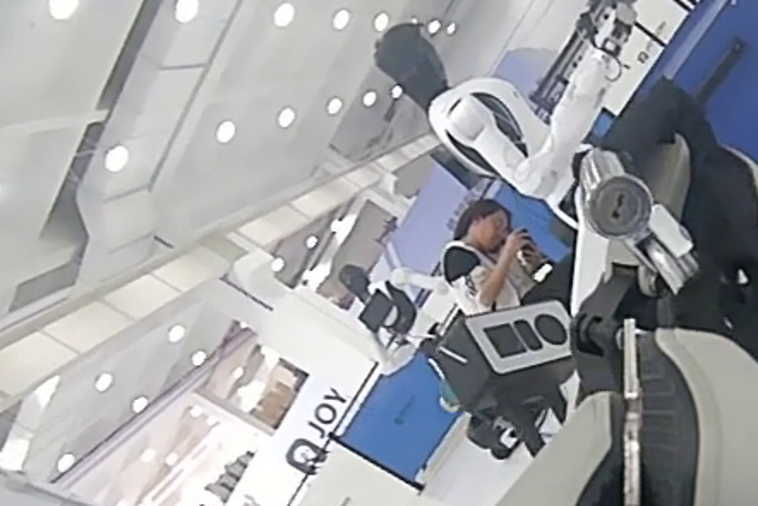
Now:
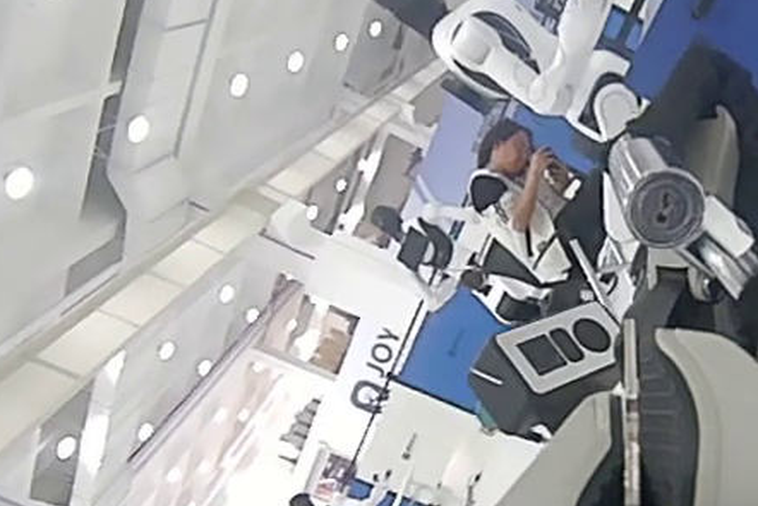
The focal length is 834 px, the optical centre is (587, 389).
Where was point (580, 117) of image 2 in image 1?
[560, 203]
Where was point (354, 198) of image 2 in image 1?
[322, 255]
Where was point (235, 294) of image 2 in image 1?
[185, 334]
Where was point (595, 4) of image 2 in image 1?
[589, 101]
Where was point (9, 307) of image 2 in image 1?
out of view
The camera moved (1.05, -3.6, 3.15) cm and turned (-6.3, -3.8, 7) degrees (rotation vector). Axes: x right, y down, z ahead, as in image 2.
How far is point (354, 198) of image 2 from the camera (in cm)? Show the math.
In image 1: (322, 255)
Lens distortion: small
Corrected for the turn = (322, 255) rotated by (6.3, 3.8, -7) degrees = (357, 193)
Disparity in y = 193 - 198 = -5 px, too small to triangulate
Depth ≈ 574.1 cm
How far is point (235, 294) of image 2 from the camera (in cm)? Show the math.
In image 1: (185, 334)
Lens distortion: too large to triangulate
Depth ≈ 557.0 cm
